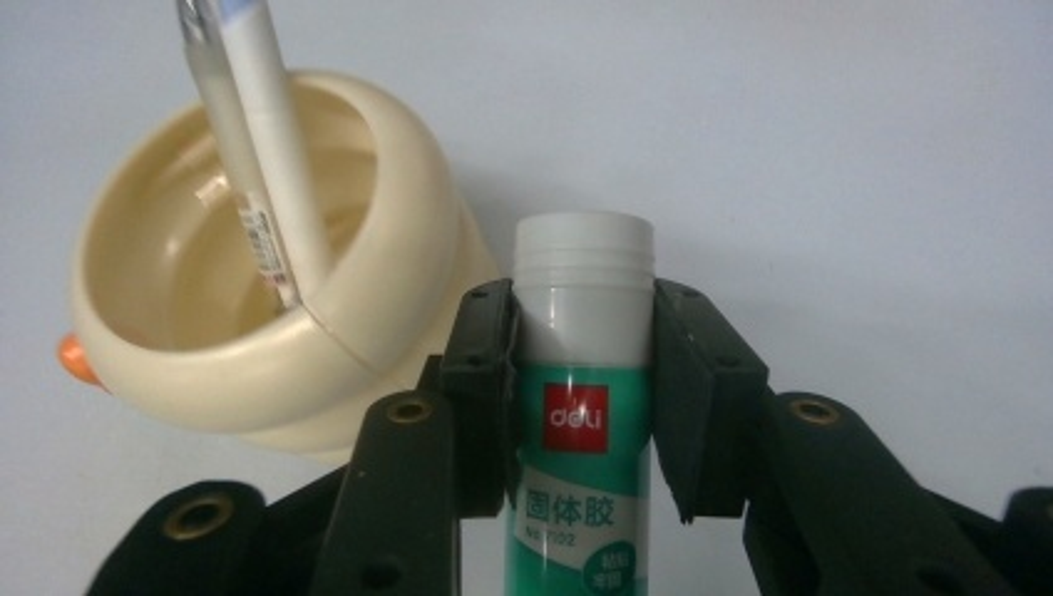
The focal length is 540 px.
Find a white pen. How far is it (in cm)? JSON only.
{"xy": [269, 142], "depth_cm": 13.9}
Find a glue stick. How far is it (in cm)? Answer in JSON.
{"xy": [582, 274], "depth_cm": 8.8}
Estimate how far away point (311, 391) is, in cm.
12.2
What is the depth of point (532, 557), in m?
0.09
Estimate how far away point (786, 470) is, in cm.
6.3
